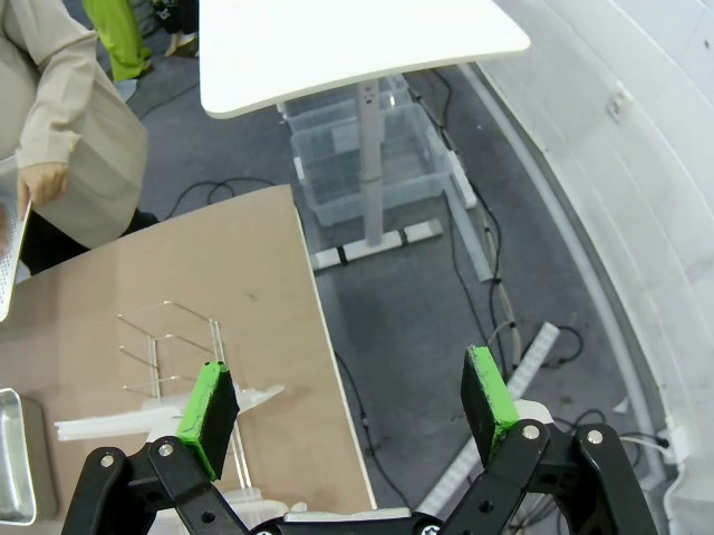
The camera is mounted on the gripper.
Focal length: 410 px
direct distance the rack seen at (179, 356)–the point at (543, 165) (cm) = 171
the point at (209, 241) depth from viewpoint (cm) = 51
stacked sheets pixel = not in view
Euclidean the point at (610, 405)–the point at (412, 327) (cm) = 84
